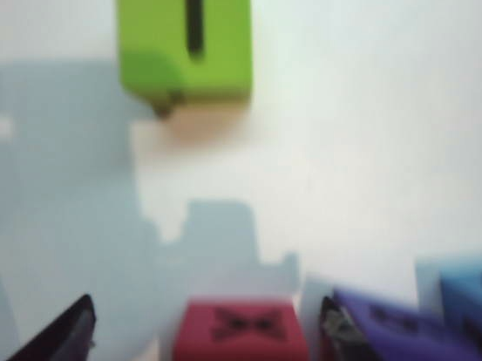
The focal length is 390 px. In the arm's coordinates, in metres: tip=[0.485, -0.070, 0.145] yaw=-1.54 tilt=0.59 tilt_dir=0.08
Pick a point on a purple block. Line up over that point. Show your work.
Purple block: at (402, 334)
Spot straight below the gripper: (231, 246)
Gap right in the picture ≈ 0.070 m
Gap up in the picture ≈ -0.026 m
Picture right, in the arm's axes = (cos(yaw), sin(yaw)) = (cos(-1.54), sin(-1.54)) = (0.031, -1.000)
Picture up, in the arm's axes = (-sin(yaw), cos(yaw)) = (1.000, 0.031)
Move = gap right × picture right + gap up × picture up = 0.070 × (0.031, -1.000) + (-0.026) × (1.000, 0.031) = (-0.024, -0.071) m
Target = tip + move = (0.485, -0.070) + (-0.024, -0.071) = (0.461, -0.141) m
Length of the move = √((-0.024)² + (-0.071)²) = 0.075 m
Already lined up (within 0.02 m)? 0.075 ≥ 0.02, so no
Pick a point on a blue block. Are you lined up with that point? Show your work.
Blue block: at (477, 296)
Spot straight below the gripper: (231, 246)
Gap right in the picture ≈ 0.105 m
Gap up in the picture ≈ -0.013 m
Picture right, in the arm's axes = (cos(yaw), sin(yaw)) = (cos(-1.54), sin(-1.54)) = (0.031, -1.000)
Picture up, in the arm's axes = (-sin(yaw), cos(yaw)) = (1.000, 0.031)
Move = gap right × picture right + gap up × picture up = 0.105 × (0.031, -1.000) + (-0.013) × (1.000, 0.031) = (-0.010, -0.105) m
Target = tip + move = (0.485, -0.070) + (-0.010, -0.105) = (0.475, -0.175) m
Length of the move = √((-0.010)² + (-0.105)²) = 0.105 m
Lined up (within 0.02 m)? 0.105 ≥ 0.02, so no
